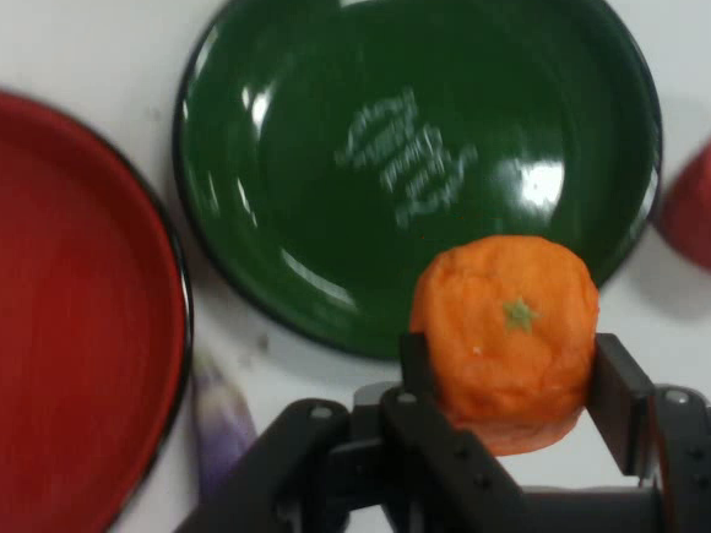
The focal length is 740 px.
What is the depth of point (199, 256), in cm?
35.8
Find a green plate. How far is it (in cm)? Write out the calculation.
Pixel: (391, 104)
Edges: (187, 208), (637, 51)
Apparent span = sqrt((637 - 187)^2 + (208 - 51)^2) = 477 px
Physical span ≈ 22.2 cm
Depth = focal length * physical span / apparent span = 740 * 22.2 / 477 = 34.4 cm
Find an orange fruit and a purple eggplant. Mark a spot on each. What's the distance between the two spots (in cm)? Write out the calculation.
Orange fruit: pixel (505, 305), depth ≈ 17.2 cm
Purple eggplant: pixel (222, 419), depth ≈ 30.7 cm
Offset in the image plane ≈ 11.2 cm
Depth offset = 30.7 - 17.2 = 13.5 cm
Total distance = sqrt(offset in the image plane^2 + depth offset^2) = sqrt(11.2^2 + 13.5^2) = 17.5 cm
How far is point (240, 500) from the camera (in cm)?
10.4
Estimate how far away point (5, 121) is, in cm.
33.2
